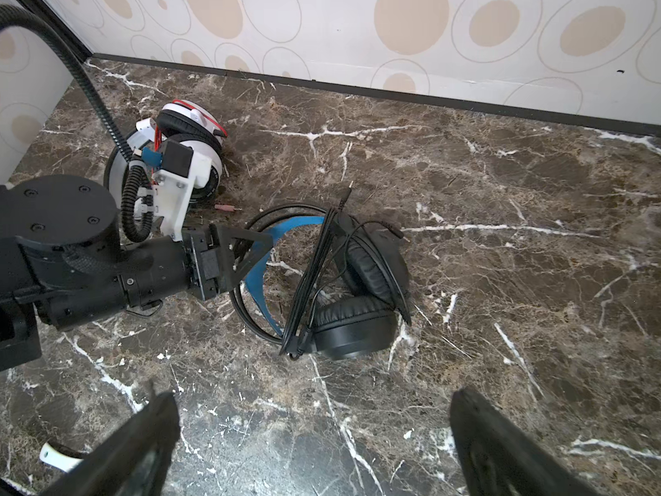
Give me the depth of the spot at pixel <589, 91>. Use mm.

~421 mm

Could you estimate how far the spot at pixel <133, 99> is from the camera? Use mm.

~566 mm

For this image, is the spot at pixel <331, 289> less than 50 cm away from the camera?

yes

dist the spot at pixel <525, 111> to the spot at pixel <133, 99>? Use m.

~0.734 m

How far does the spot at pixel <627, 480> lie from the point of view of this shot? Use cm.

~30.7 cm

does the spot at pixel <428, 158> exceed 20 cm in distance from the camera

yes

